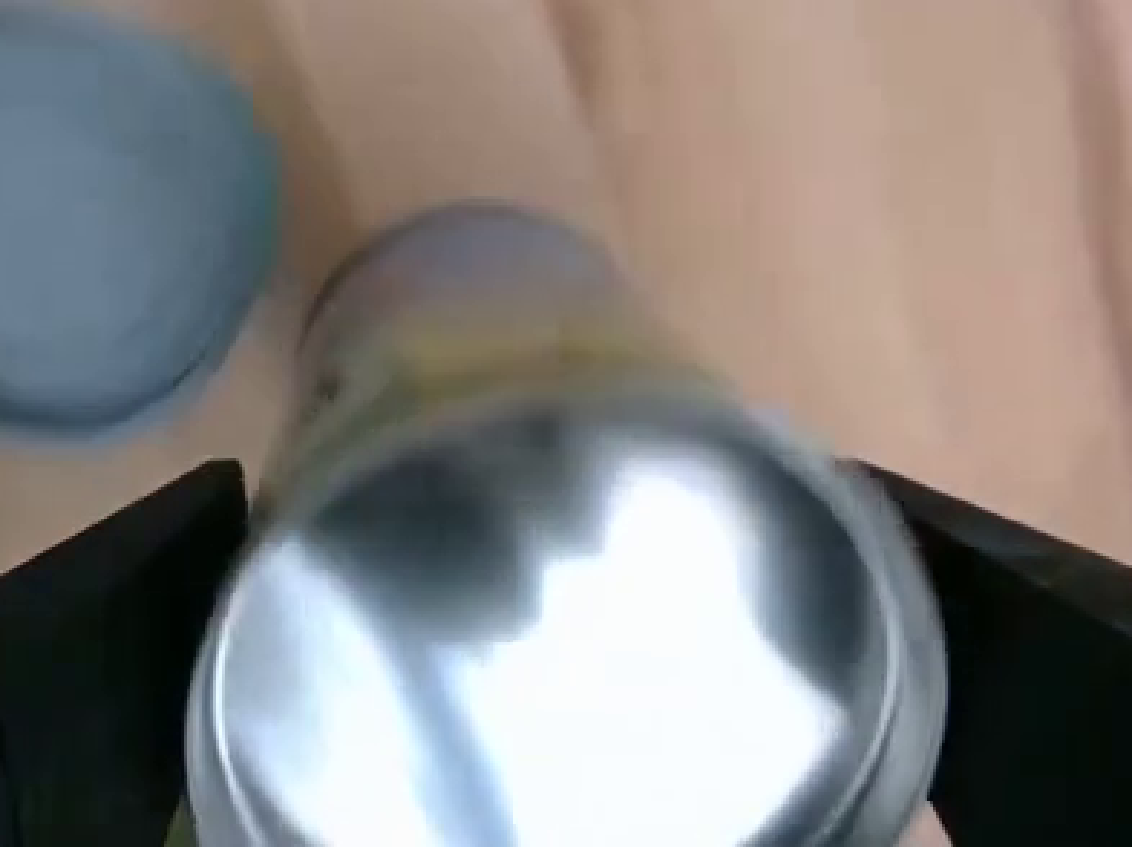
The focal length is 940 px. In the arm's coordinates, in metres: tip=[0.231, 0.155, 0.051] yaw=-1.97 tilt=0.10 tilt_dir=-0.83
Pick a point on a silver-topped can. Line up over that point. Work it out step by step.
Silver-topped can: at (551, 603)
Spot straight below the gripper: (548, 493)
Offset right in the image ≈ -0.004 m
Offset up in the image ≈ 0.004 m
Image right, in the arm's axes = (cos(yaw), sin(yaw)) = (cos(-1.97), sin(-1.97)) = (-0.389, -0.921)
Image up, in the arm's axes = (-sin(yaw), cos(yaw)) = (0.921, -0.389)
Move = offset right × image right + offset up × image up = -0.004 × (-0.389, -0.921) + 0.004 × (0.921, -0.389) = (0.005, 0.002) m
Goal = tip + move = (0.231, 0.155) + (0.005, 0.002) = (0.236, 0.157) m
Distance to move = √(0.005² + 0.002²) = 0.005 m
Lined up before moving (within 0.02 m)? 0.005 < 0.02, so yes
